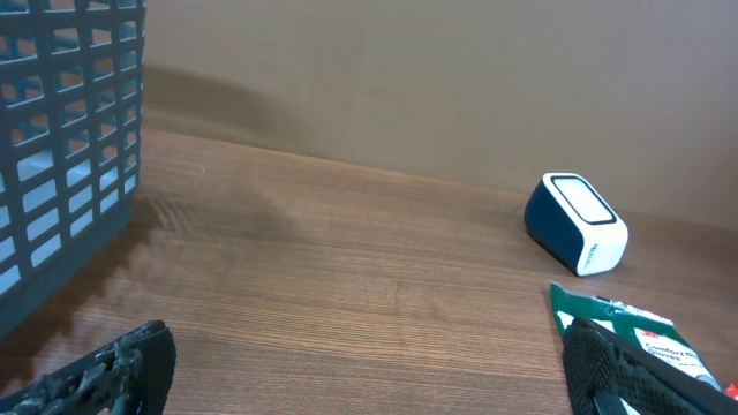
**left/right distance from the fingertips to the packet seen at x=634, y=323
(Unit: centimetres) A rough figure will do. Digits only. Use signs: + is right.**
28

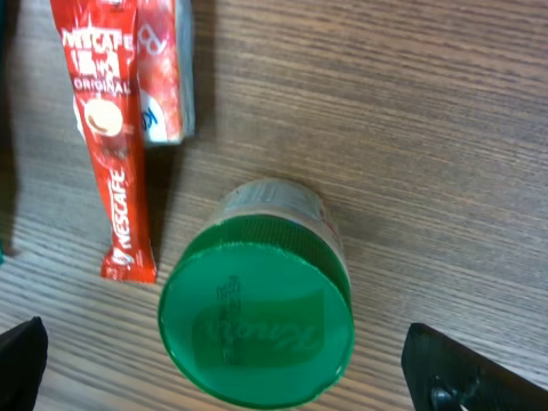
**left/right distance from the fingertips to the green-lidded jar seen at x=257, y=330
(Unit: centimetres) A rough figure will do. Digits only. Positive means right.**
1

